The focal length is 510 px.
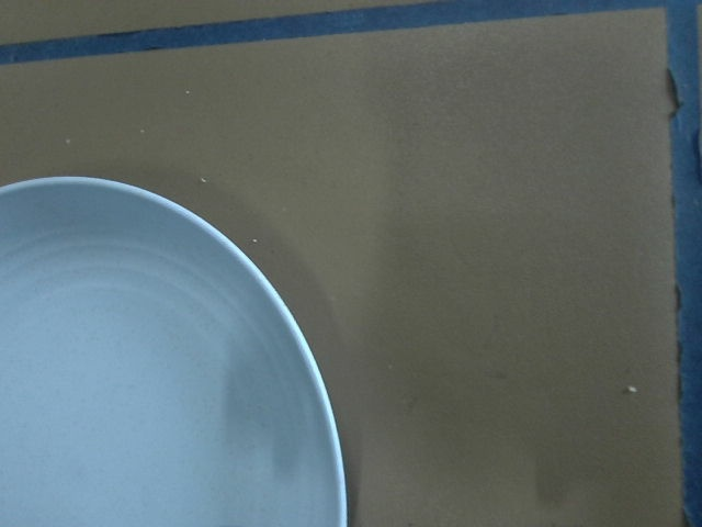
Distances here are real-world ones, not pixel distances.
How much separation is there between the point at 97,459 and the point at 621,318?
19.9 cm

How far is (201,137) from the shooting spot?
0.209m

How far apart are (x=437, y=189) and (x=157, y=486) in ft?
0.499

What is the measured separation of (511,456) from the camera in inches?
6.79

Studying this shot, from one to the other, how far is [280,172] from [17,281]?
4.59 inches

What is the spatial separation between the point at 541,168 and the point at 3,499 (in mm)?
244

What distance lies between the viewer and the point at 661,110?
0.574ft

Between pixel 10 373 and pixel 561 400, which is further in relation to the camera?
pixel 10 373

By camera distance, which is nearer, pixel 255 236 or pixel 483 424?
pixel 483 424

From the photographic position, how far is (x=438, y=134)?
190 mm

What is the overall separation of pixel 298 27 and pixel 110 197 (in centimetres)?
10.0

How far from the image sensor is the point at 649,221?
17.2 cm

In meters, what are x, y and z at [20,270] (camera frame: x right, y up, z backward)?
(-0.134, -0.004, -0.205)

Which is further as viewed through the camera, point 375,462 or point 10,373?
point 10,373

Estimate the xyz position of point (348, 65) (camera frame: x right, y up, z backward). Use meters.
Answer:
(-0.001, 0.078, -0.200)

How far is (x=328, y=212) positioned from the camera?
7.66 inches

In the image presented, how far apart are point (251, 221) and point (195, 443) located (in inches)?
3.39

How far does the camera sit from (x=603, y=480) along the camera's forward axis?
0.166 m

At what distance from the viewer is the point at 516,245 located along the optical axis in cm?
18.0

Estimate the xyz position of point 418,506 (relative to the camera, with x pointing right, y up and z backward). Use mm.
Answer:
(23, -85, -176)

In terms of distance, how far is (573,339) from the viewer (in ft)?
0.566
